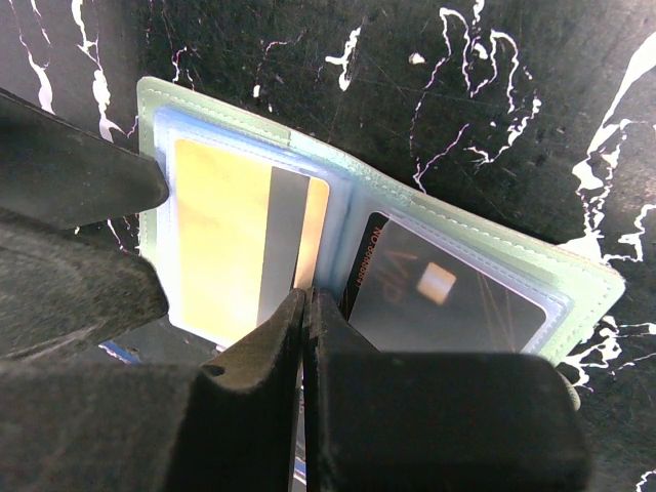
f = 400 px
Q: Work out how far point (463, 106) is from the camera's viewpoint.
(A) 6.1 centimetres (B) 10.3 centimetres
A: B
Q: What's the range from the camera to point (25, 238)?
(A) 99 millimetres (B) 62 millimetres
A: B
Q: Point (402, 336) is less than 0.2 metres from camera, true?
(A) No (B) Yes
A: B
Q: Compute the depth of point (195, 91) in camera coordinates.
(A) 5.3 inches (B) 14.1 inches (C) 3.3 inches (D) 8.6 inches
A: A
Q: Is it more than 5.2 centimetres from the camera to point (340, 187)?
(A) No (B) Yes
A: B
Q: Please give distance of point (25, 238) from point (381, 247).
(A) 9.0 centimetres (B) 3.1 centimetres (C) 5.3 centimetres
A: A
